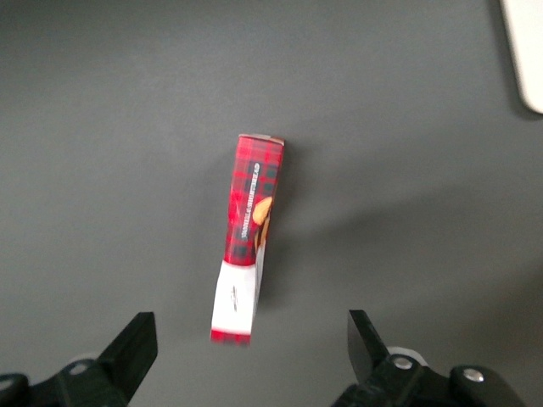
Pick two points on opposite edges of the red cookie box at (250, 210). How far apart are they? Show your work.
Physical size ≈ 20.1 cm
Opposite edges: (231, 341), (262, 135)
Size in the image = √((262 - 231)² + (341 - 135)²) = 208 px
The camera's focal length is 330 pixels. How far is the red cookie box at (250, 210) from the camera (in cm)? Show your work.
Distance = focal length · physical size / size in the image = 330 · 20.1 / 208 = 31.9 cm
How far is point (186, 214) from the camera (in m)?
0.40
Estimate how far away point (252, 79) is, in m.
0.37
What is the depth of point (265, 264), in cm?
41.0
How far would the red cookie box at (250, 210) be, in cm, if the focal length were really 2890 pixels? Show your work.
Distance = focal length · physical size / size in the image = 2890 · 20.1 / 208 = 279.3 cm
